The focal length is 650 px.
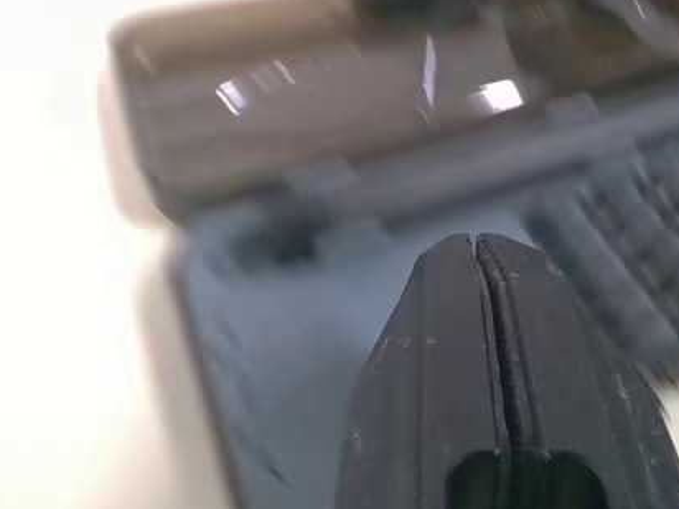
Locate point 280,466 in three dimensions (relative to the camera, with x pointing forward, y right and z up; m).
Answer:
(0.127, -0.010, -0.039)

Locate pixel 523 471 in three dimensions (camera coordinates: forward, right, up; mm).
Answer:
(60, 17, -20)

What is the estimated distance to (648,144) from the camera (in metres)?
0.17

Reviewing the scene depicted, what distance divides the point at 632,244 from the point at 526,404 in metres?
0.11

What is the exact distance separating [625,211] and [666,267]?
0.02m

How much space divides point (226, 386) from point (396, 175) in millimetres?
69

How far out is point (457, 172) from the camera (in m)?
0.17

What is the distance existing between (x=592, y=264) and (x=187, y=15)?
0.15 metres

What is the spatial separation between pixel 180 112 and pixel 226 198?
38 mm

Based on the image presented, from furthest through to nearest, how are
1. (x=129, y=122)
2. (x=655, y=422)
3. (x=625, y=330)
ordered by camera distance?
(x=129, y=122)
(x=625, y=330)
(x=655, y=422)

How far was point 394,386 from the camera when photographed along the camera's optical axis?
0.07m

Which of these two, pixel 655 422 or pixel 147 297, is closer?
pixel 655 422

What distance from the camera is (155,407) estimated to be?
0.14m

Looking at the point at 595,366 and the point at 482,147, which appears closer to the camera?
the point at 595,366

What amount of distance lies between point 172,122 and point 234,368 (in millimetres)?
85

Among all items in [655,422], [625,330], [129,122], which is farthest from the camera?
[129,122]

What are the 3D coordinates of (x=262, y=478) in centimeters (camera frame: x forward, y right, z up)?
(12.6, -1.4, -4.1)

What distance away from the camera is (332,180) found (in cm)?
16.9

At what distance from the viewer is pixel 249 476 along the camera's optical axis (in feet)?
0.42

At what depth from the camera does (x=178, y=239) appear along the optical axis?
0.17 metres

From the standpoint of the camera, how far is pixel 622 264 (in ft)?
0.50

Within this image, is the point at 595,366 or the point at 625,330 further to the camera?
the point at 625,330

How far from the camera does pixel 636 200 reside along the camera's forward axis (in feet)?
0.53
